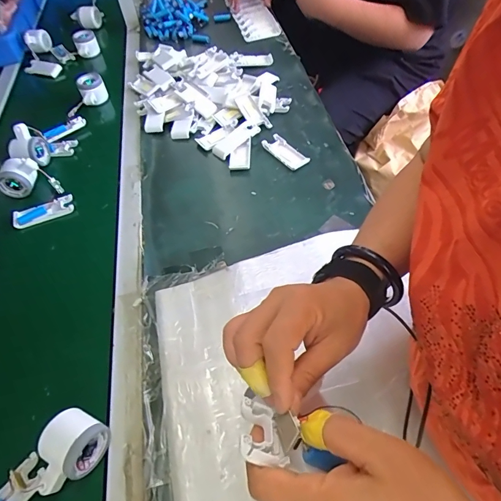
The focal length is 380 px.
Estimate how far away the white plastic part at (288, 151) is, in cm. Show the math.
Endpoints: (263, 140), (300, 168)
Real size: about 9.2 cm
Size in pixels = sqrt((300 - 263)^2 + (168 - 140)^2) = 46 px
Depth = focal length * real size / size in pixels = 380 * 9.2 / 46 = 76.0 cm
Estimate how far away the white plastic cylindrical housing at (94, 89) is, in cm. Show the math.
Endpoints: (86, 73), (98, 105)
Real size: about 8.2 cm
Size in pixels = sqrt((98 - 86)^2 + (105 - 73)^2) = 34 px
Depth = focal length * real size / size in pixels = 380 * 8.2 / 34 = 91.6 cm
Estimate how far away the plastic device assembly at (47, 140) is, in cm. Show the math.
Endpoints: (7, 150), (78, 141)
Real size: about 14.8 cm
Size in pixels = sqrt((78 - 7)^2 + (150 - 141)^2) = 72 px
Depth = focal length * real size / size in pixels = 380 * 14.8 / 72 = 78.1 cm
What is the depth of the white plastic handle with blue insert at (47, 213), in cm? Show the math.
Endpoints: (12, 223), (73, 203)
Real size: about 11.8 cm
Size in pixels = sqrt((73 - 12)^2 + (223 - 203)^2) = 64 px
Depth = focal length * real size / size in pixels = 380 * 11.8 / 64 = 70.1 cm
